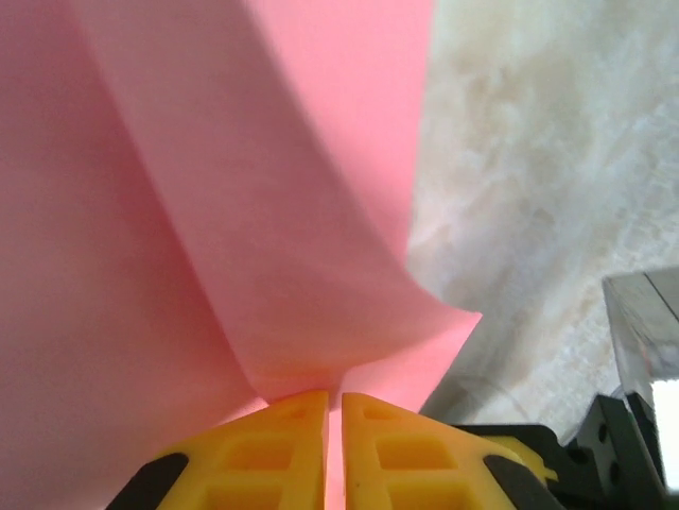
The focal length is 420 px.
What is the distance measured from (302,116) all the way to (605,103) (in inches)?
5.55

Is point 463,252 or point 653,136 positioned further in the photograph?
point 653,136

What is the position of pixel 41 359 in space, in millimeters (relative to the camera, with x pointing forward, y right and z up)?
(62, -44, -15)

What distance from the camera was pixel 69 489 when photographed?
0.07 m

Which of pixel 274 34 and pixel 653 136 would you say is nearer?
pixel 274 34

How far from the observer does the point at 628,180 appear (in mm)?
208

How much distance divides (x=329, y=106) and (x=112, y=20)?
0.04 metres

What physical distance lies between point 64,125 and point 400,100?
0.06 m

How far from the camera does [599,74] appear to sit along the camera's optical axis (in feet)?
0.47

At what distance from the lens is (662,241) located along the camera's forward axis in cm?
31.5

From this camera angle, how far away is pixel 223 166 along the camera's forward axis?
0.07 m

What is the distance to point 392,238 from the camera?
104 mm

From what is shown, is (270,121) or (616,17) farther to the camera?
(616,17)

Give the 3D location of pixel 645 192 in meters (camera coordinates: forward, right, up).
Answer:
(0.236, 0.179, 0.038)

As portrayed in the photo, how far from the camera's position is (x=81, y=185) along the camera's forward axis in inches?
2.20

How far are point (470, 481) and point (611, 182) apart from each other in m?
0.19

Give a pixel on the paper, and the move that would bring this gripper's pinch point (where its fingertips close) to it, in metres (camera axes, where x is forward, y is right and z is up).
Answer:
(212, 213), offset (-0.025, -0.020, 0.042)

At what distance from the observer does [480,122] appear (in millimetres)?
110
